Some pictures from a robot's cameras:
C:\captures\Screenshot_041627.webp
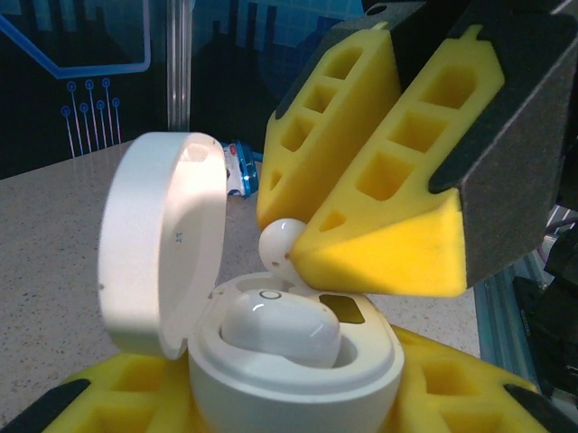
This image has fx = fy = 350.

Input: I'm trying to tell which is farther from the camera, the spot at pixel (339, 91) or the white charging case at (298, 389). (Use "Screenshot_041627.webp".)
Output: spot at pixel (339, 91)
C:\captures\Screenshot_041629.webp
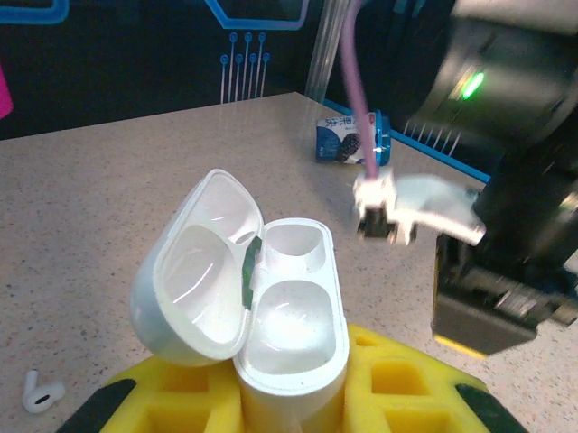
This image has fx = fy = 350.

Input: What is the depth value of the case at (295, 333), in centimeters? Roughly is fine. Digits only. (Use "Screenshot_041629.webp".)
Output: 7
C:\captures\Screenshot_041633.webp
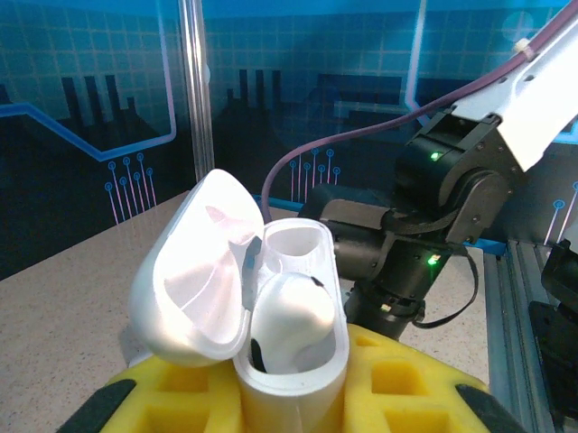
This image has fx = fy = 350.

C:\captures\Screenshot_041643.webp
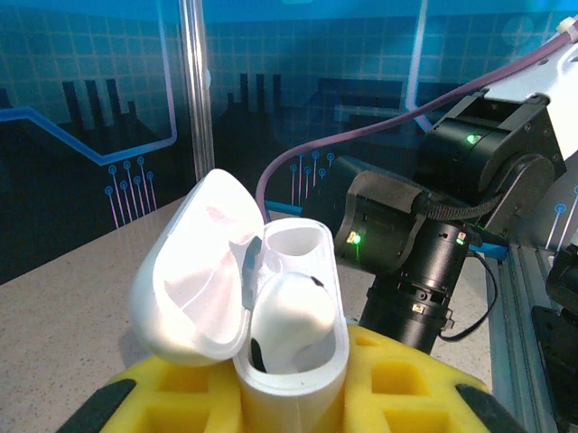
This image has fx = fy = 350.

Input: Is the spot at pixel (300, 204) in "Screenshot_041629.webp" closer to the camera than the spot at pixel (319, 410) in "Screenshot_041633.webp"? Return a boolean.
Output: false
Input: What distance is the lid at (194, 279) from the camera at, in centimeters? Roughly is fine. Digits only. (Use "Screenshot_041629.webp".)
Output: 6
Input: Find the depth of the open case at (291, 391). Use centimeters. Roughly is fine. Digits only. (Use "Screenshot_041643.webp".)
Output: 6
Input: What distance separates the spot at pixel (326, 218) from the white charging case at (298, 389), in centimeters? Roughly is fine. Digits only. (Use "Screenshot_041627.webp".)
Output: 4
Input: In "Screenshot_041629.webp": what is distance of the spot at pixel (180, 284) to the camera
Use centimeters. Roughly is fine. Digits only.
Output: 6
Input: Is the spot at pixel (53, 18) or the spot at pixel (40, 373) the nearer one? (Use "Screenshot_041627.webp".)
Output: spot at pixel (40, 373)
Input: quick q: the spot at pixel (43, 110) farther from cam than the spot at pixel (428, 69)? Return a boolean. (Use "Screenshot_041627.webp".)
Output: true
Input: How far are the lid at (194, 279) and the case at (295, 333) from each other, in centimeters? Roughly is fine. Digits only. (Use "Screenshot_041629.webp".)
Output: 2
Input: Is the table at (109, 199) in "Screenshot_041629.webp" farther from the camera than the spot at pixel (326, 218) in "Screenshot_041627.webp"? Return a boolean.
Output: true
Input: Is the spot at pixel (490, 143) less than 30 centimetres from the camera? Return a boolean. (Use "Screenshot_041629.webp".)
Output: true
